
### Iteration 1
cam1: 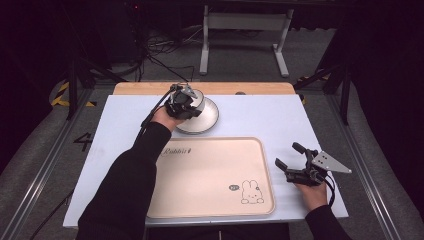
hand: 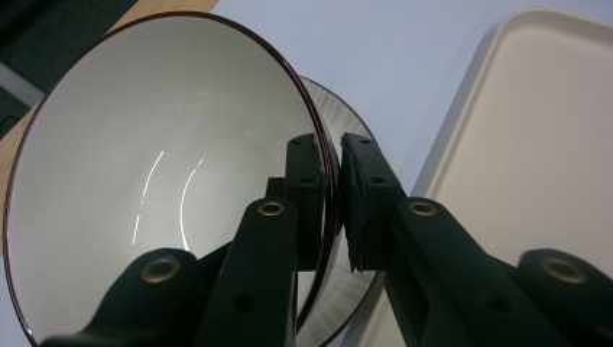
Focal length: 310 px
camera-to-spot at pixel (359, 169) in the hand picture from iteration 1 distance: 9 cm.
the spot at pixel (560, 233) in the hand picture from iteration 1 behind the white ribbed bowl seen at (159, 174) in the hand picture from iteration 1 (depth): 4 cm.

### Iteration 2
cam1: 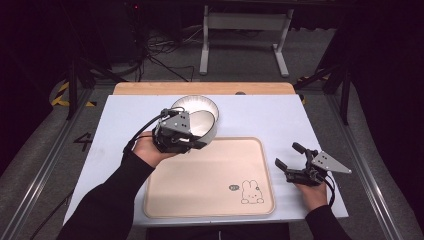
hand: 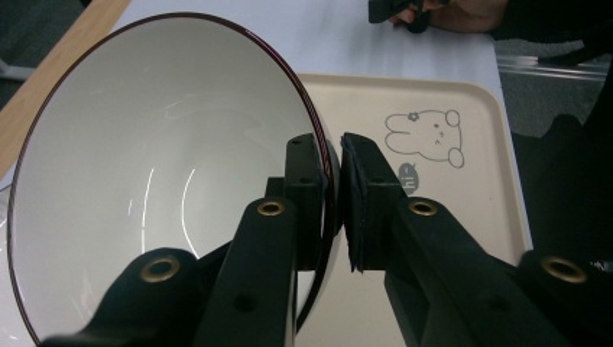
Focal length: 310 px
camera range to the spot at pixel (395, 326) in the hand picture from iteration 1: 17 cm.
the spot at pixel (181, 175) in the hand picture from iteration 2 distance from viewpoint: 14 cm.
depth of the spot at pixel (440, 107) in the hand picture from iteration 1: 22 cm.
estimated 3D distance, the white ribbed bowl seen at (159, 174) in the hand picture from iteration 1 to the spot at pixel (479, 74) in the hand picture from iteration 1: 21 cm.
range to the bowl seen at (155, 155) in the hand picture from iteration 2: 14 cm.
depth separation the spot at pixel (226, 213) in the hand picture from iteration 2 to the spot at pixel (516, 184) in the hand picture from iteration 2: 12 cm.
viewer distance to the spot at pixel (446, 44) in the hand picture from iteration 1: 24 cm.
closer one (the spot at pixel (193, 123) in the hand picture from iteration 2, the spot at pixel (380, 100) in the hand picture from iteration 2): The spot at pixel (193, 123) in the hand picture from iteration 2.
